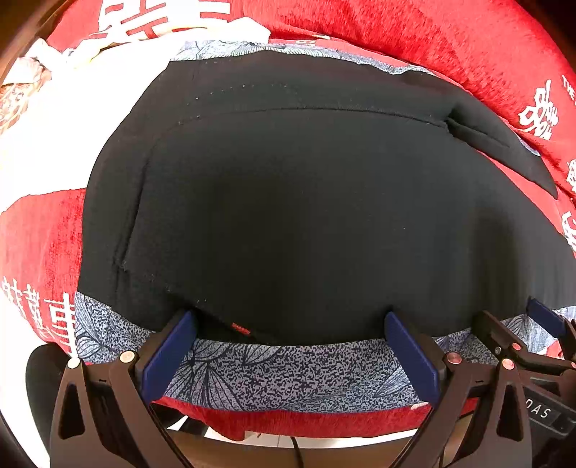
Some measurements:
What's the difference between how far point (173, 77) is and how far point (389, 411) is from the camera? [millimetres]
58
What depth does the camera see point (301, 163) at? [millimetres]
118
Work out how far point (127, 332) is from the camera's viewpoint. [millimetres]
102
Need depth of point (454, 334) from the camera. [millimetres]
106
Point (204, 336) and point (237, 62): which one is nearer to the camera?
point (204, 336)
